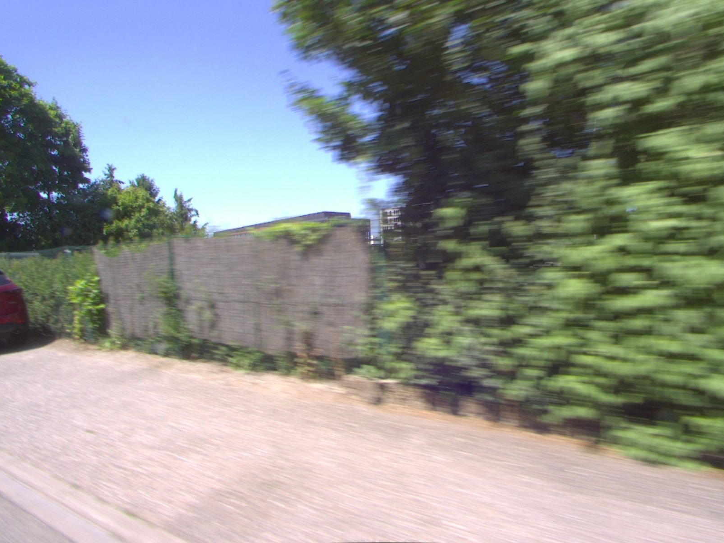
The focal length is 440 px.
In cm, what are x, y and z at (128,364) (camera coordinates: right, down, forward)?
(-359, 138, 700)

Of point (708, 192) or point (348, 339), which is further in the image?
point (348, 339)

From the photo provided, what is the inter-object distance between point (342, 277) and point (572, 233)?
250cm

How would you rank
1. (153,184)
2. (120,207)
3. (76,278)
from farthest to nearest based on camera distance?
1. (153,184)
2. (120,207)
3. (76,278)

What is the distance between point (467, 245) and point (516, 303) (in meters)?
0.62

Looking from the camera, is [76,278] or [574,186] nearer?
[574,186]

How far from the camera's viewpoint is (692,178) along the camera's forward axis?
2.81m

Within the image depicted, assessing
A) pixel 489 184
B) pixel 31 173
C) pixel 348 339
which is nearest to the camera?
pixel 489 184

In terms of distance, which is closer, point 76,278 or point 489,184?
point 489,184

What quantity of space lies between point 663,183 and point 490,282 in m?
1.39

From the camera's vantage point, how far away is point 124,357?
7402 mm

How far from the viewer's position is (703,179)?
2.71 m

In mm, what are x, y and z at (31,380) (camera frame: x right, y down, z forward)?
(-4551, 1448, 6336)

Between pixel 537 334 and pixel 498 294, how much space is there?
43 cm

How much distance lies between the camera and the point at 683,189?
2827mm

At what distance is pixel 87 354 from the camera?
25.9 feet

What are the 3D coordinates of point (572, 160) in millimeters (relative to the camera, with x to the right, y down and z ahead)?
(1605, -815, 3331)

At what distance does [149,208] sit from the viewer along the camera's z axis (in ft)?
103

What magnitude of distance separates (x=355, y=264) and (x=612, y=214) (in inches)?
101

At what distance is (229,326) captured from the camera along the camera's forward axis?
6.10m

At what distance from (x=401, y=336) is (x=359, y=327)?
0.80m

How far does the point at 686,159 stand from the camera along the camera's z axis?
2671mm

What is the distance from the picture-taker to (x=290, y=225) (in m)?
5.93
